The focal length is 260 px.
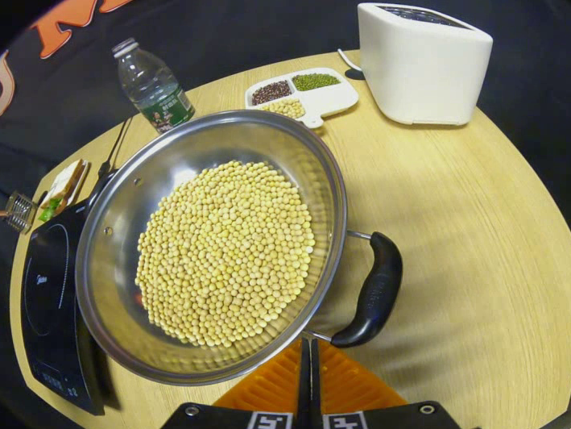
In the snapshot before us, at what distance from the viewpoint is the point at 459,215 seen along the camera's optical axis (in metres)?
0.21

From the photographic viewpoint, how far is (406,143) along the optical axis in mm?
281

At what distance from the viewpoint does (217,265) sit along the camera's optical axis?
0.23 metres

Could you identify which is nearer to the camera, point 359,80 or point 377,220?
point 377,220

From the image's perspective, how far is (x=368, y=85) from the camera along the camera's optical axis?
0.34 meters

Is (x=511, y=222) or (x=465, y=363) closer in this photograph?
(x=465, y=363)

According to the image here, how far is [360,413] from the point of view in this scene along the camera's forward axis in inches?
2.17

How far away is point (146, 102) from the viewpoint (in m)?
0.27

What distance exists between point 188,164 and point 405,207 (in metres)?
0.24

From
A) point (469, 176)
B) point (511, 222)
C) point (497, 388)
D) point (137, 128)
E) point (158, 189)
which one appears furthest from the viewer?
point (137, 128)

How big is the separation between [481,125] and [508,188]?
128 millimetres

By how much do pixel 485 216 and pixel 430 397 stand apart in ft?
0.66

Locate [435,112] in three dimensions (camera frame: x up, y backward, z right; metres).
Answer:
(0.146, -0.254, 0.177)

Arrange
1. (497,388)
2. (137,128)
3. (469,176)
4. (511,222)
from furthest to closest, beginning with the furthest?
(137,128) → (469,176) → (511,222) → (497,388)

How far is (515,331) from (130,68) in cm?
52.1

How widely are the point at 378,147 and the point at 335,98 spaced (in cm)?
12.4

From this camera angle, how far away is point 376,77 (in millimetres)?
283

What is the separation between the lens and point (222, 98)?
1.532 ft

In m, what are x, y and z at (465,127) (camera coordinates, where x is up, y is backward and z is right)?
(0.142, -0.273, 0.242)

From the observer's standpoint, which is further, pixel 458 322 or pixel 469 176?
pixel 469 176

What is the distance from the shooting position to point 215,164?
11.10 inches

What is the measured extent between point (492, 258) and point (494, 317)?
6.4cm

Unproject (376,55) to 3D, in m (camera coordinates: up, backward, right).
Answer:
(0.233, -0.254, 0.107)
